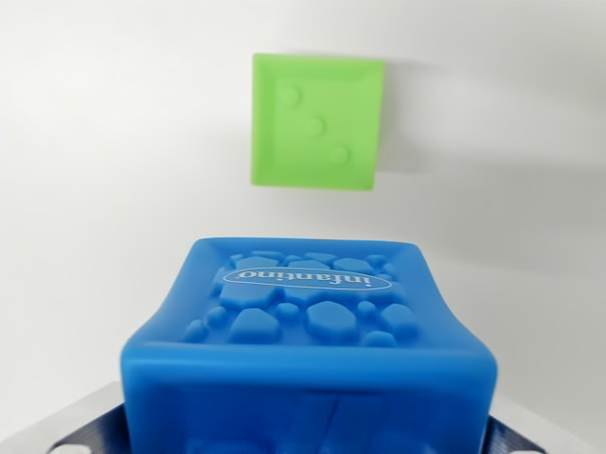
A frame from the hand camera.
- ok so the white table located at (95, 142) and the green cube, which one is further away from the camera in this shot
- The white table.
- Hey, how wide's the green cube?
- 0.054 meters.
